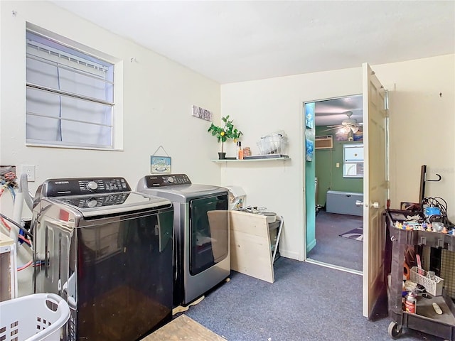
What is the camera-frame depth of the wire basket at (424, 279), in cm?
187.5
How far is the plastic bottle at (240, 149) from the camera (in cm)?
344.5
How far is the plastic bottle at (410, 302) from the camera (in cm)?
173.2
